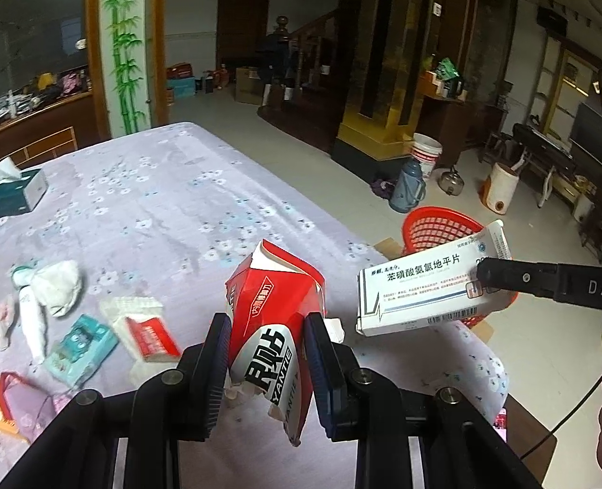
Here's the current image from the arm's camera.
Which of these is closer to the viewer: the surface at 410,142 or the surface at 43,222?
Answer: the surface at 43,222
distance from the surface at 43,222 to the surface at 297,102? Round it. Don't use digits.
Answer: three hundred centimetres
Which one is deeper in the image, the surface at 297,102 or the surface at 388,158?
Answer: the surface at 297,102
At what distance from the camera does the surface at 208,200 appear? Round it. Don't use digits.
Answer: forty-four centimetres
